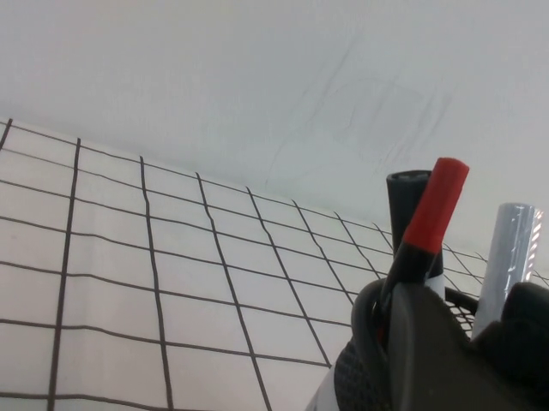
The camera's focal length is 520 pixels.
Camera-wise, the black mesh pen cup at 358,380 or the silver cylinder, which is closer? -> The black mesh pen cup.
